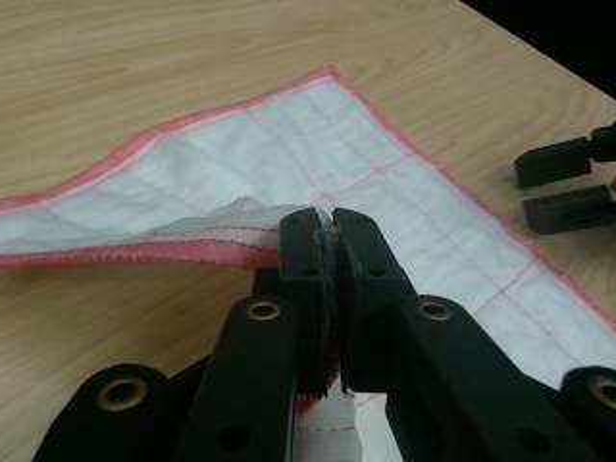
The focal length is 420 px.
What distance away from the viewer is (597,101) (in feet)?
1.30

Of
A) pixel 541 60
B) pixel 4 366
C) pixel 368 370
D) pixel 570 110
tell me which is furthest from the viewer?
pixel 541 60

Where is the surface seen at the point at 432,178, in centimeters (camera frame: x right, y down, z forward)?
(7.7, -3.3, 26.7)

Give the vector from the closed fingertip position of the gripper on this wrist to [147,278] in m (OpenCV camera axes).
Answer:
(-0.073, 0.013, 0.063)

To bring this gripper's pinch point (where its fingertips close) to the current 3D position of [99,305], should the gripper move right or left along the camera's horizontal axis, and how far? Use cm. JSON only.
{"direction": "left", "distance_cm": 8.8}

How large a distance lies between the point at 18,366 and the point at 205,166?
0.13 metres

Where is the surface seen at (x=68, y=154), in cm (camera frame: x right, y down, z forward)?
(-12.2, -3.9, 20.6)

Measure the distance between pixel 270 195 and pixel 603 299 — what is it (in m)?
0.19

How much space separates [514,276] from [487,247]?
0.068 feet

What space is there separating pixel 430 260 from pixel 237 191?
4.24 inches

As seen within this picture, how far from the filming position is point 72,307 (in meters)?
0.16

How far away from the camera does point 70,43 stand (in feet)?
0.85

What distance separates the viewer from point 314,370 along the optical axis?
76 millimetres

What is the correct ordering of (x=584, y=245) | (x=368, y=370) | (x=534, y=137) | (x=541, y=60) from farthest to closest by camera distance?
(x=541, y=60), (x=534, y=137), (x=584, y=245), (x=368, y=370)

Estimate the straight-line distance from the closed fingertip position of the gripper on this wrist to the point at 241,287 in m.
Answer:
0.08

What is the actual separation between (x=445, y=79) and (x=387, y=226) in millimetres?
185

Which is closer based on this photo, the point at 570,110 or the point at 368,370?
the point at 368,370

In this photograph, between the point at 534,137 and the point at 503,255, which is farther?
the point at 534,137

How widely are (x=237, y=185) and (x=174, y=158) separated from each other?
0.04 metres

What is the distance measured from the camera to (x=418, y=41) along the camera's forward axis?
15.06 inches

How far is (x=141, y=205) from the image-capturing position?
198 millimetres

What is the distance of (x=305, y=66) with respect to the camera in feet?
1.02

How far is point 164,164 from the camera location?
0.22 m

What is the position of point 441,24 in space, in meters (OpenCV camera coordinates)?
(0.131, -0.204, 0.419)

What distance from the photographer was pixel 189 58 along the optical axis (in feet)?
0.92

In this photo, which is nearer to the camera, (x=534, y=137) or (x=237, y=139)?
(x=237, y=139)

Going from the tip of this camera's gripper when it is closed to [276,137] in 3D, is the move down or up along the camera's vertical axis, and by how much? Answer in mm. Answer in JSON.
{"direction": "up", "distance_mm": 64}
